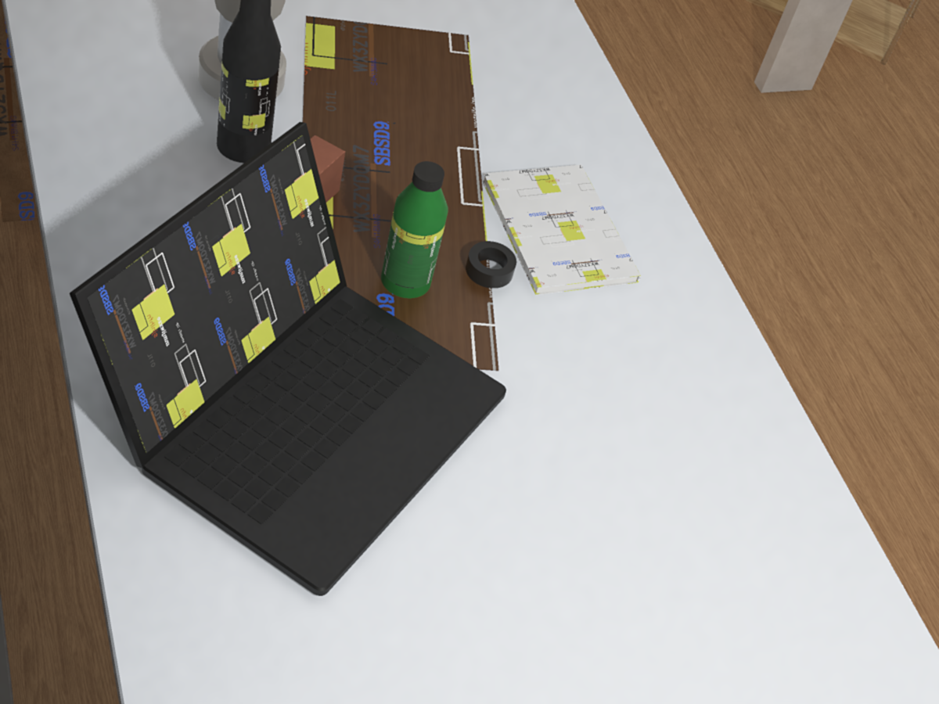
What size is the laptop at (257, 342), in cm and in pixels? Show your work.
Physical size ≈ 33.0 cm
Edge pixels: (166, 221), (392, 521)
Size in pixels = √((392 - 166)² + (521 - 221)²) = 376 px
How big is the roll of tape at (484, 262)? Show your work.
Physical size ≈ 5.0 cm
Edge pixels: (468, 258), (514, 271)
Size in pixels = √((514 - 468)² + (271 - 258)²) = 48 px
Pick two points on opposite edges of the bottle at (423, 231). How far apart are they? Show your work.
Physical size ≈ 5.1 cm
Edge pixels: (391, 224), (442, 235)
Size in pixels = √((442 - 391)² + (235 - 224)²) = 52 px
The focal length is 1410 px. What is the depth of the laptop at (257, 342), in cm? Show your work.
Distance = focal length × physical size / size in pixels = 1410 × 33.0 / 376 = 123.8 cm
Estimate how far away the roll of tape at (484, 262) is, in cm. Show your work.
Distance = focal length × physical size / size in pixels = 1410 × 5.0 / 48 = 146.9 cm
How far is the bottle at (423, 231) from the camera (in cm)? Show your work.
Distance = focal length × physical size / size in pixels = 1410 × 5.1 / 52 = 138.3 cm
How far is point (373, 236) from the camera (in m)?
1.51
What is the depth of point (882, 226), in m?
2.75
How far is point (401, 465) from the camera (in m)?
1.31
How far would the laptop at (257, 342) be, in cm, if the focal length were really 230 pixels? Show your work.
Distance = focal length × physical size / size in pixels = 230 × 33.0 / 376 = 20.2 cm
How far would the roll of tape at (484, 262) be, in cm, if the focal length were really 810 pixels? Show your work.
Distance = focal length × physical size / size in pixels = 810 × 5.0 / 48 = 84.4 cm
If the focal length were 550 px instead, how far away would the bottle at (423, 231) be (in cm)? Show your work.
Distance = focal length × physical size / size in pixels = 550 × 5.1 / 52 = 53.9 cm
